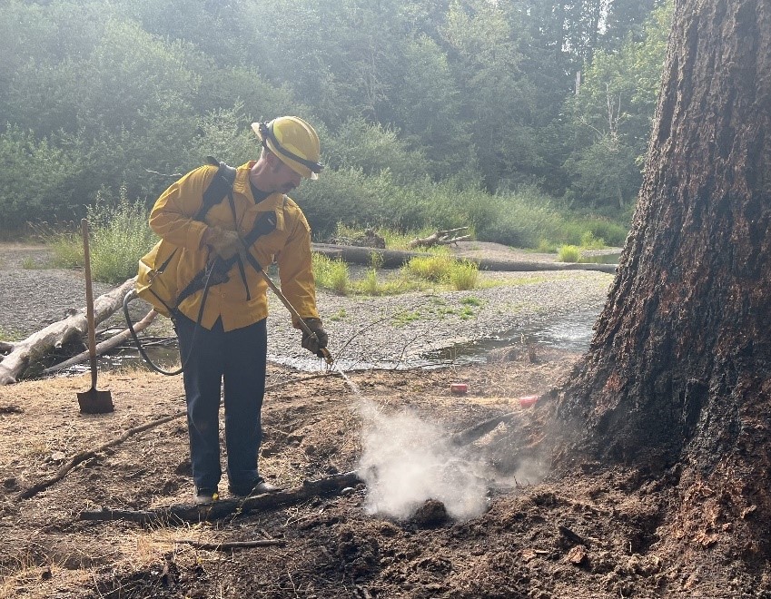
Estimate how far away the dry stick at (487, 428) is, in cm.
374.4
